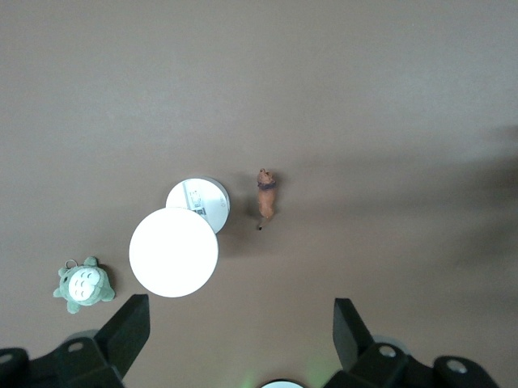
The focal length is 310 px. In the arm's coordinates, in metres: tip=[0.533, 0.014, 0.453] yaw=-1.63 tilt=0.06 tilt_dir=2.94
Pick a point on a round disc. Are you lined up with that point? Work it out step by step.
Round disc: pixel (174, 251)
Where the gripper would land: (258, 195)
Error right in the image ≈ -0.108 m
Error up in the image ≈ -0.041 m
Image right, in the arm's axes = (cos(yaw), sin(yaw)) = (cos(-1.63), sin(-1.63)) = (-0.059, -0.998)
Image up, in the arm's axes = (-sin(yaw), cos(yaw)) = (0.998, -0.059)
Move = error right * image right + error up * image up = -0.108 * (-0.059, -0.998) + (-0.041) * (0.998, -0.059) = (-0.035, 0.110) m
New position = tip + move = (0.533, 0.014) + (-0.035, 0.110) = (0.498, 0.124) m
Length of the move = sqrt((-0.035)^2 + 0.110^2) = 0.115 m
Lined up (within 0.02 m)? 0.115 >= 0.02, so no
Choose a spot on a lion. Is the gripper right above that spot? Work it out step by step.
Lion: pixel (265, 198)
Where the gripper would land: (258, 195)
Error right in the image ≈ 0.015 m
Error up in the image ≈ 0.004 m
Image right, in the arm's axes = (cos(yaw), sin(yaw)) = (cos(-1.63), sin(-1.63)) = (-0.059, -0.998)
Image up, in the arm's axes = (-sin(yaw), cos(yaw)) = (0.998, -0.059)
Move = error right * image right + error up * image up = 0.015 * (-0.059, -0.998) + 0.004 * (0.998, -0.059) = (0.003, -0.015) m
New position = tip + move = (0.533, 0.014) + (0.003, -0.015) = (0.536, -0.001) m
Length of the move = sqrt(0.003^2 + (-0.015)^2) = 0.015 m
Lined up (within 0.02 m)? 0.015 < 0.02, so yes
